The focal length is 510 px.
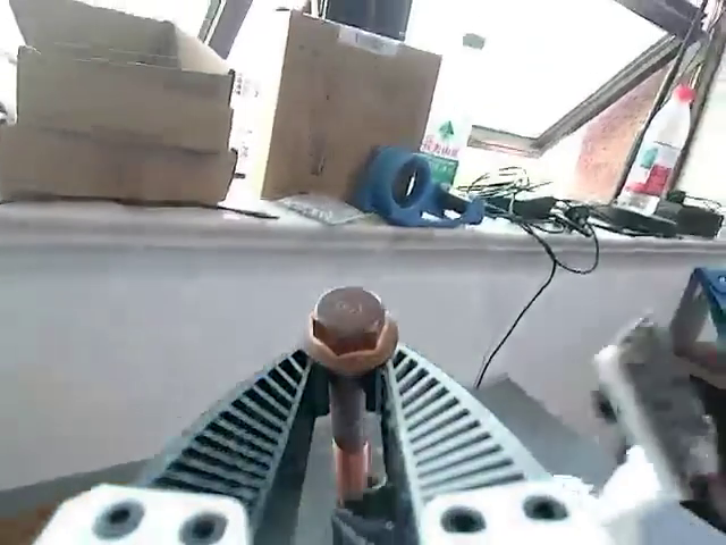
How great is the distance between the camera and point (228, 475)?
85 mm

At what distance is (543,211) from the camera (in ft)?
2.98

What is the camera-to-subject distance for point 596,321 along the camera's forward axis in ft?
3.25

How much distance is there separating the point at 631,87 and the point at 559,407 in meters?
0.95

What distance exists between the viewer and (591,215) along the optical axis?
3.564ft

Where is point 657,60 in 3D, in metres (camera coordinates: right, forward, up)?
(0.814, 1.383, 0.552)

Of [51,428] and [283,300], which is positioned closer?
[51,428]

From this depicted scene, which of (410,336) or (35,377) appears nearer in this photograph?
(35,377)

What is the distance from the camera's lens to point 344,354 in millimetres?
115

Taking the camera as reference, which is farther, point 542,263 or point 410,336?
point 542,263

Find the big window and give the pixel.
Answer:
(533, 58)

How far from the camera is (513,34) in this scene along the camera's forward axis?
3.887 ft

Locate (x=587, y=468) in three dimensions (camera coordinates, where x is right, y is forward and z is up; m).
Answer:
(0.327, 0.725, -0.284)

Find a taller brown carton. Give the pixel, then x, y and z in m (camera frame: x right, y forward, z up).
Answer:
(342, 108), at (-0.013, 0.537, 0.165)

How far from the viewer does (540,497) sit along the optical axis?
0.07 m

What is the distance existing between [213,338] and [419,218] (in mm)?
275

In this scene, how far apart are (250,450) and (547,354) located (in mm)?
919

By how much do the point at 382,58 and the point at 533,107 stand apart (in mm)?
942

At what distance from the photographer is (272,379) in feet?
0.36
